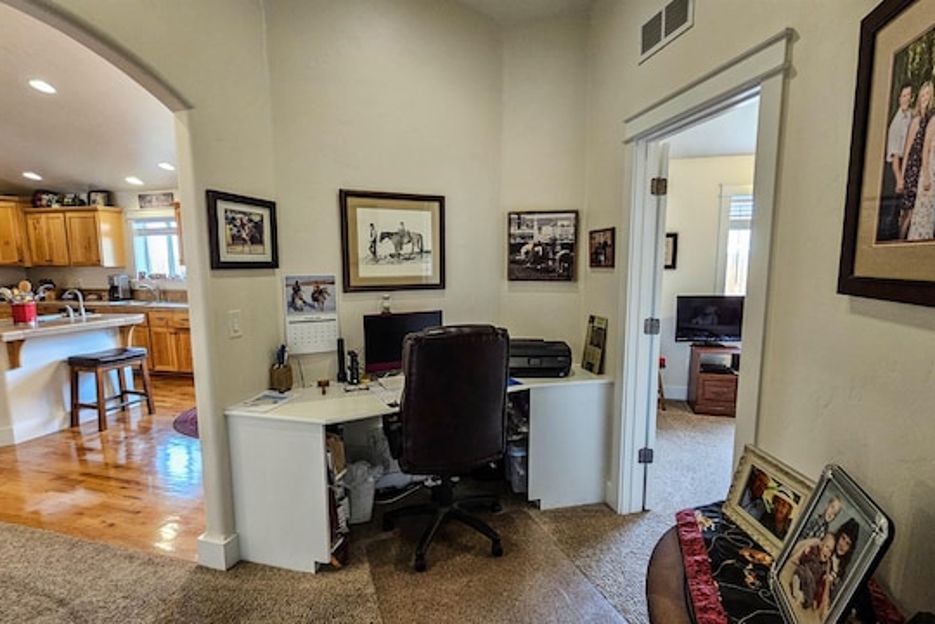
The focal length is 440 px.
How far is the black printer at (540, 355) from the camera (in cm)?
265.0
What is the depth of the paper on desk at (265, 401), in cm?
225.8
